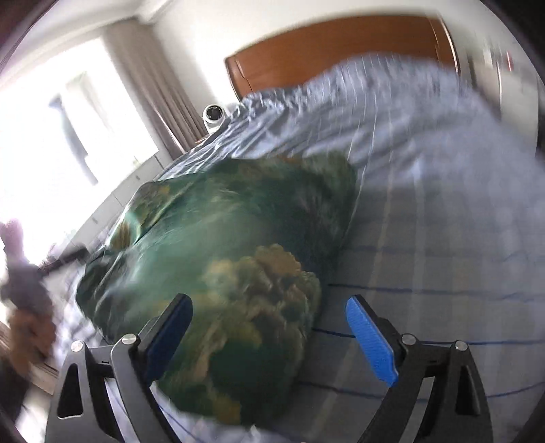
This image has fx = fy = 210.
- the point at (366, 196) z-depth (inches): 11.4
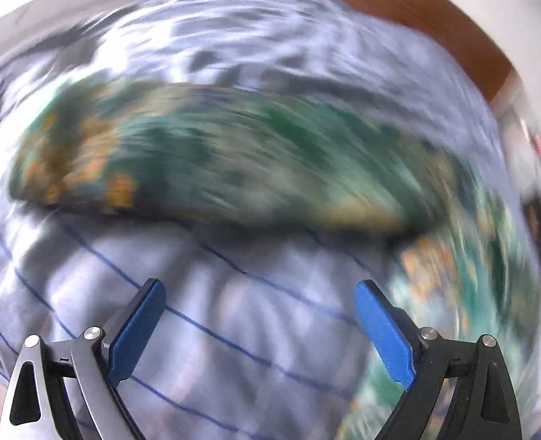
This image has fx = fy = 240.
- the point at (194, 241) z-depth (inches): 6.3
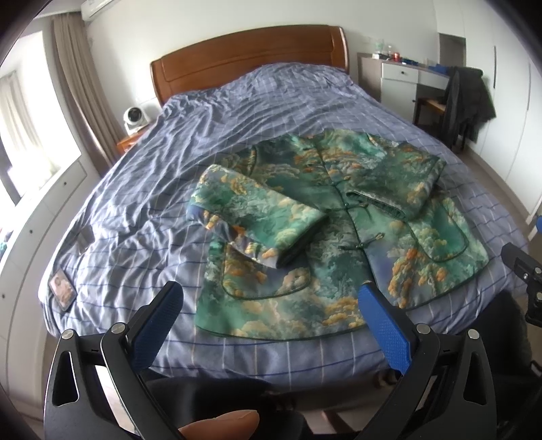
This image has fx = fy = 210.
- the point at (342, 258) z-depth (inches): 12.9
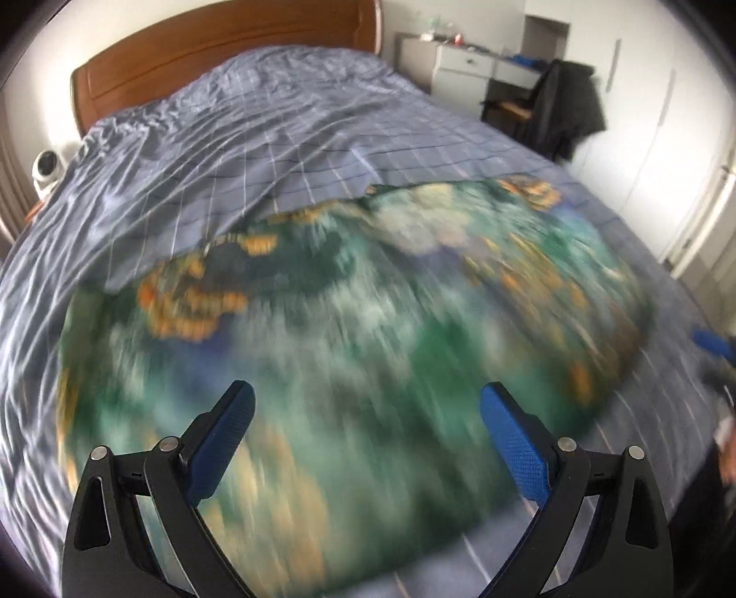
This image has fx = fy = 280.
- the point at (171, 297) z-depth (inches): 7.6
